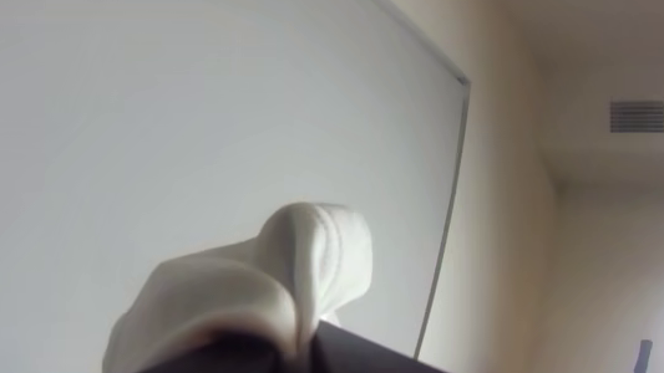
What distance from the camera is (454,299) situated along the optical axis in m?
1.157

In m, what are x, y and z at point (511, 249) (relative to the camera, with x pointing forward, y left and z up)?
(1.438, -0.646, -0.215)

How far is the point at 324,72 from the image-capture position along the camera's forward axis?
2.599 ft

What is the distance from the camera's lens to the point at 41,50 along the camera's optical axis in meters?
0.440

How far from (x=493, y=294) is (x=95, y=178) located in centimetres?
126.2

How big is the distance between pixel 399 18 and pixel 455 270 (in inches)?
27.00

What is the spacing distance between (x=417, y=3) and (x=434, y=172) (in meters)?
0.439

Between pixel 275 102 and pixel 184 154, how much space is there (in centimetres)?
19.1

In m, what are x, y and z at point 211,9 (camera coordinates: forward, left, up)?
(0.622, 0.185, 0.285)

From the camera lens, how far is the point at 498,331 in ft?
4.588

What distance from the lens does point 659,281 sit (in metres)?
1.446

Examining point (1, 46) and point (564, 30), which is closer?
point (1, 46)

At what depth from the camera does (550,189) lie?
1761 millimetres

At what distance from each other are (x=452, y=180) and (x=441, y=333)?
1.380 ft

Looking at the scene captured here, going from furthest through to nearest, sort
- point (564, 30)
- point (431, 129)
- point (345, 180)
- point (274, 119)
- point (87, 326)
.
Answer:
point (564, 30)
point (431, 129)
point (345, 180)
point (274, 119)
point (87, 326)

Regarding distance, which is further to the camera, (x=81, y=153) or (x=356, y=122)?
(x=356, y=122)

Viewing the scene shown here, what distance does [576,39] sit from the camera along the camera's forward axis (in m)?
1.461

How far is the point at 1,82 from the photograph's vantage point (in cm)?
40.2

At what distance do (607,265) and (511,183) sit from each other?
73.3 cm

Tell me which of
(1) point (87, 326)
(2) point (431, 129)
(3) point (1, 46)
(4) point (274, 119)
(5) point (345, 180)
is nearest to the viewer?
(3) point (1, 46)

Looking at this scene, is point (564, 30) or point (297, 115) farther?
point (564, 30)

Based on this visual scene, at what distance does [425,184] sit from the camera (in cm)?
103.4

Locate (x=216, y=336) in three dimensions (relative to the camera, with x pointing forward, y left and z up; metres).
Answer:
(0.082, 0.024, -0.031)
